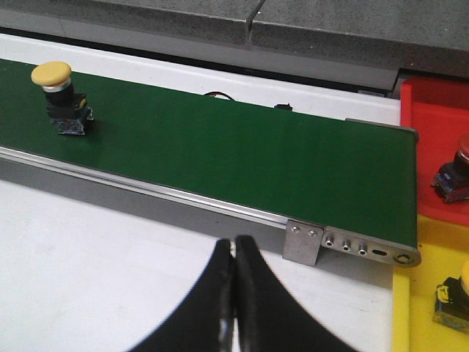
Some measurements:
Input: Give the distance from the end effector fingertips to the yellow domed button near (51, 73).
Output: 0.335 m
